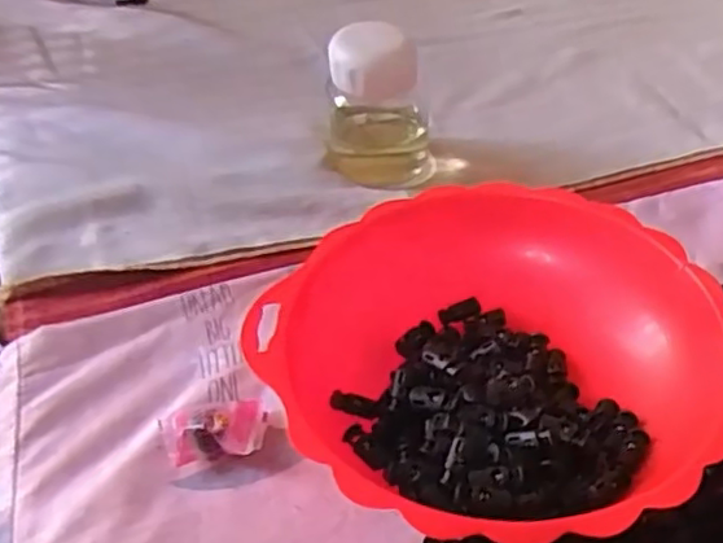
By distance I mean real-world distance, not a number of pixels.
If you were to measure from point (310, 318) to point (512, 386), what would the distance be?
0.12m

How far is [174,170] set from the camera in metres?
0.62

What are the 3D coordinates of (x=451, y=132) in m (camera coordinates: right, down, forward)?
(0.082, -0.117, 0.665)

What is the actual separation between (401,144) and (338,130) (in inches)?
1.93

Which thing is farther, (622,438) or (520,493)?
(622,438)

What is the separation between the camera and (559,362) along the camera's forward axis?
1.513ft

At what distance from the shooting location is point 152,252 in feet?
1.83

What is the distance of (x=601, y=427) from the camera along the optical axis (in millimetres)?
405

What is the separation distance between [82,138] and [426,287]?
336mm

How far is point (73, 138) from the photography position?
665 mm

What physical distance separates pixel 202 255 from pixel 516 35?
0.42m

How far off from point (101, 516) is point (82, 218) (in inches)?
10.01

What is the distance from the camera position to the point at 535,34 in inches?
30.84

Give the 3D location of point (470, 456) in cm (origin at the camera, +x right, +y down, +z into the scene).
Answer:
(5.6, 9.3, 36.7)

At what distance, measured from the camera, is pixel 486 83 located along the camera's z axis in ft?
2.34

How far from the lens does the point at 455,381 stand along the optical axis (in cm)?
40.7

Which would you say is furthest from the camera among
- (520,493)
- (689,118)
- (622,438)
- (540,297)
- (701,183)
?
(689,118)

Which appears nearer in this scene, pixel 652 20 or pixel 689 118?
pixel 689 118

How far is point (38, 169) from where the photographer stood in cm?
63.9

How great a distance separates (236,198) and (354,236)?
0.536 feet

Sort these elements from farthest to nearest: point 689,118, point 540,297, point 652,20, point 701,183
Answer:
point 652,20 → point 689,118 → point 701,183 → point 540,297

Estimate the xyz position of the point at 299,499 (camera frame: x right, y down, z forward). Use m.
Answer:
(-0.031, 0.125, 0.412)

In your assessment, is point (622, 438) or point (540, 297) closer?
point (622, 438)
